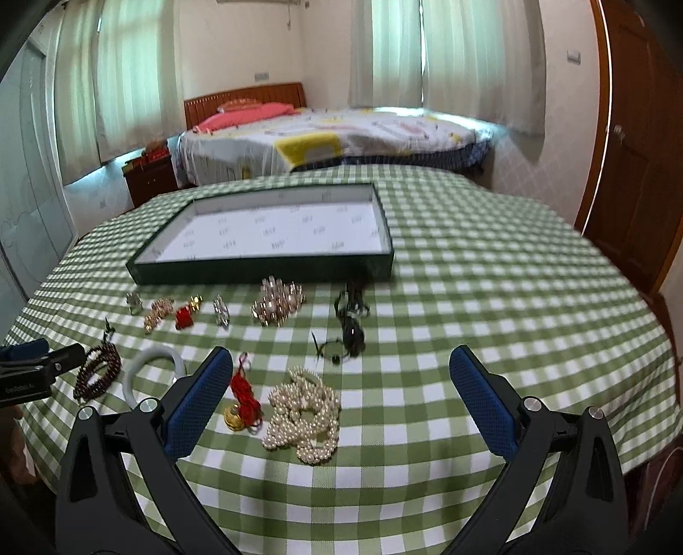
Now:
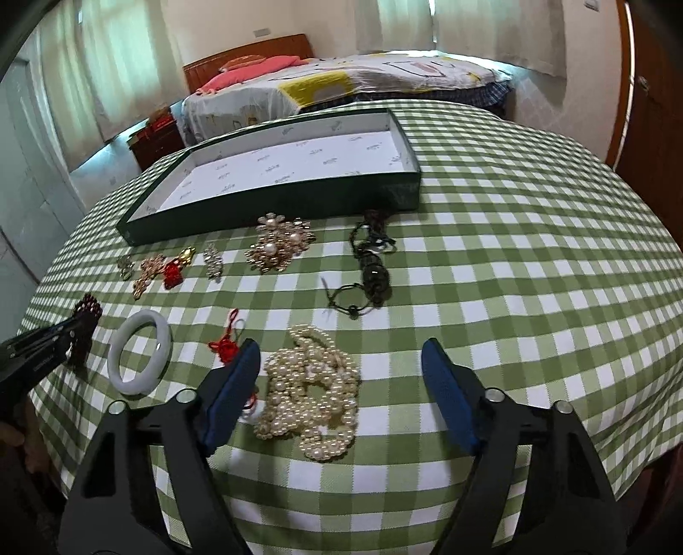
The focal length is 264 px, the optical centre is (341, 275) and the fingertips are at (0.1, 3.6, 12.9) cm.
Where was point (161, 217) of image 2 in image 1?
[171, 265]
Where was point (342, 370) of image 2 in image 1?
[328, 400]
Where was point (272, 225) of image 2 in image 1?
[273, 287]
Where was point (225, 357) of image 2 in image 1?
[238, 388]
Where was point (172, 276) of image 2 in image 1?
[183, 319]
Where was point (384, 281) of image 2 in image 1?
[360, 336]
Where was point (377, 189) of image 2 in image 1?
[357, 262]
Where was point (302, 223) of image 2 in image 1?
[296, 287]
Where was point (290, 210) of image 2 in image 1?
[285, 274]
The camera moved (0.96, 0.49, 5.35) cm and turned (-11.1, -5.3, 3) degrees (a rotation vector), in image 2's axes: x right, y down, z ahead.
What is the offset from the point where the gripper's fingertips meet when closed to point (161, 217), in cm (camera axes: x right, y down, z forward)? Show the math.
Match in image 1: (171, 265)
Lens distortion: too large to triangulate
Depth ≈ 21.1 cm
Right of the camera ≈ -17.8 cm
Down from the camera ≈ -5.7 cm
From the fingertips = (right, down, depth) - fingertips = (-17.8, -5.7, 21.1) - (0.1, 3.6, 12.9) = (-17.9, -9.3, 8.2) cm
Between the fingers? no
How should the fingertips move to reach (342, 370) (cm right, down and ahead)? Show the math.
Match in image 1: (328, 400)
Lens distortion: too large to triangulate
Depth ≈ 12.2 cm
Right of the camera ≈ 0.0 cm
Down from the camera ≈ 4.6 cm
From the fingertips = (right, down, depth) - fingertips = (0.0, 4.6, 12.2) - (0.1, 3.6, 12.9) = (-0.1, 1.0, -0.7) cm
Between the fingers? yes
